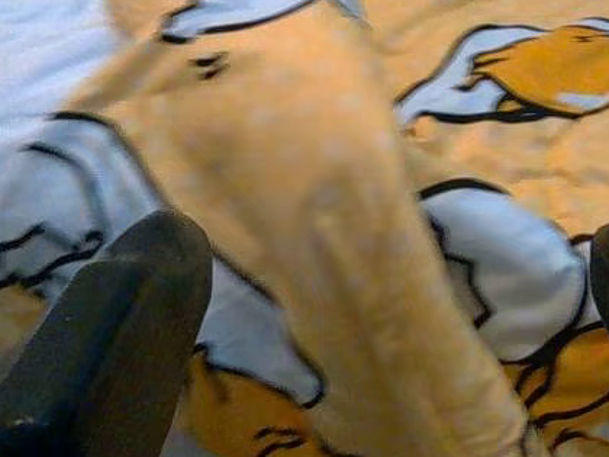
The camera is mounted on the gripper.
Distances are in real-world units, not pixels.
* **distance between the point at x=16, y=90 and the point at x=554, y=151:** 33.4 cm
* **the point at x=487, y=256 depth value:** 26.8 cm
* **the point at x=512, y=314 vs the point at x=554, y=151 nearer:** the point at x=512, y=314
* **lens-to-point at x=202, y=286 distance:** 10.2 cm
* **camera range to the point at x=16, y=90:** 38.9 cm
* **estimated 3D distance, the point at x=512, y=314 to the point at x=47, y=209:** 24.9 cm
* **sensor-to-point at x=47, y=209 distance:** 33.4 cm
